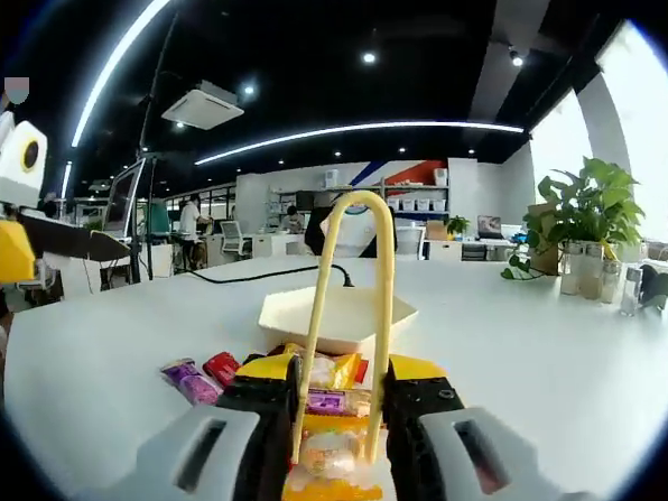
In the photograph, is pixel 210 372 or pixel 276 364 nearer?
pixel 276 364

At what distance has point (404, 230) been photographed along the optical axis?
2.271 metres

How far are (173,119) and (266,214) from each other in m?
3.308

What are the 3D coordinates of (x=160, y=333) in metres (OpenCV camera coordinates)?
(-0.238, 0.113, 0.244)

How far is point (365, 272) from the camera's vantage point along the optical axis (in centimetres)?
70.8

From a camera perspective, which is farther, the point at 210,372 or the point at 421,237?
the point at 421,237

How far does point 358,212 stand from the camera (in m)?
1.209

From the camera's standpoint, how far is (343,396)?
142mm

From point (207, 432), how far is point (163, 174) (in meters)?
2.088

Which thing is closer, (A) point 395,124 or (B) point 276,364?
(B) point 276,364

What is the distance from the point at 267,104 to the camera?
10.199ft

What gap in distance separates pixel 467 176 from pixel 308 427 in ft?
17.238

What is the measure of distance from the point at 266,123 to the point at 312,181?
192.7 cm

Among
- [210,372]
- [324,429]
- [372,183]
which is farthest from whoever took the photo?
[372,183]

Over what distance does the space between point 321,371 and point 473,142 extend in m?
5.275

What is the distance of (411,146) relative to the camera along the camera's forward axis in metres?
4.609

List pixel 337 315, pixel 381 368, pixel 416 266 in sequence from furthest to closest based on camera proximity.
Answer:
pixel 416 266 → pixel 337 315 → pixel 381 368

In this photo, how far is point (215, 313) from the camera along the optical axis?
0.344 m

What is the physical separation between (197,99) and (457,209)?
4850 mm

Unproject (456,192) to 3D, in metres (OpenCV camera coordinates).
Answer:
(2.528, -1.207, 4.301)

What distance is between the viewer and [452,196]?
4334 mm

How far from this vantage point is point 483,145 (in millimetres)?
3880

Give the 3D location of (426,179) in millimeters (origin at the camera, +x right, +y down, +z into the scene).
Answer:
(1969, -1512, 4612)
